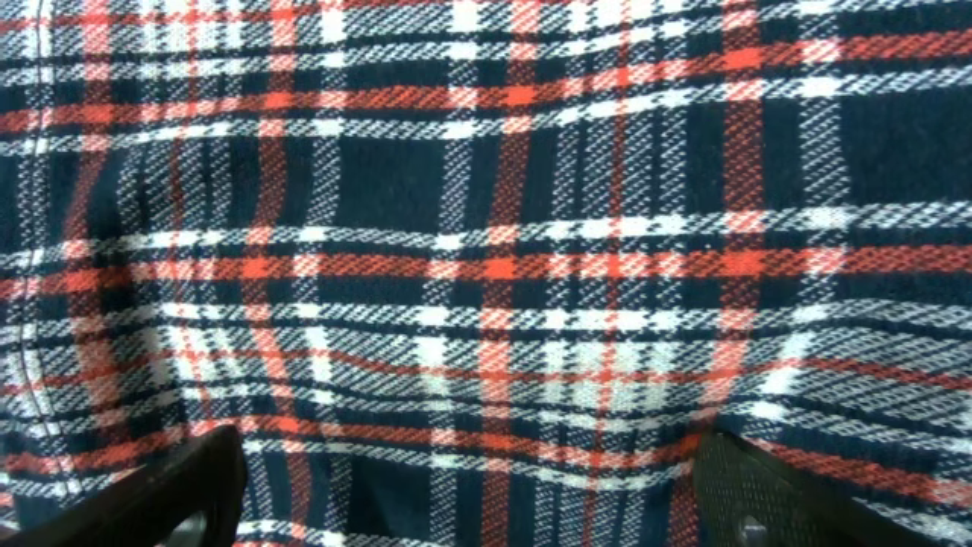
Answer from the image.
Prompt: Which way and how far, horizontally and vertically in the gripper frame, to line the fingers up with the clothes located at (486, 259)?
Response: 0.001 meters to the right, 0.038 meters up.

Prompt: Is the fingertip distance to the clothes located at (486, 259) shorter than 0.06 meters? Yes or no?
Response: Yes.

